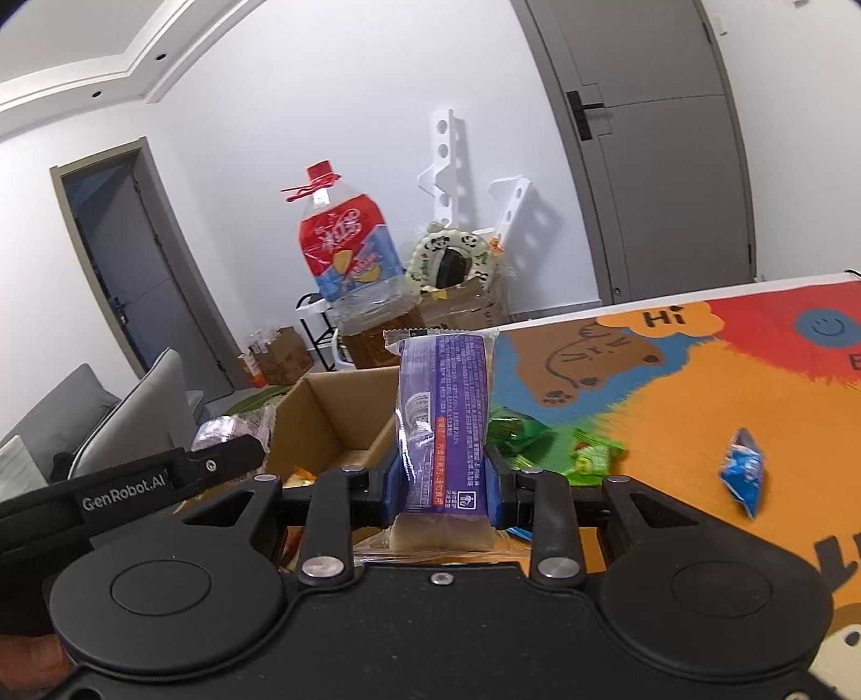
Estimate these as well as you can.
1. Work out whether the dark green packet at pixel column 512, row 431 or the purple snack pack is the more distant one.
The dark green packet.
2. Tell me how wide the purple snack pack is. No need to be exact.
3 centimetres.
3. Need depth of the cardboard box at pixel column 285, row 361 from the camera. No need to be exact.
246 centimetres.
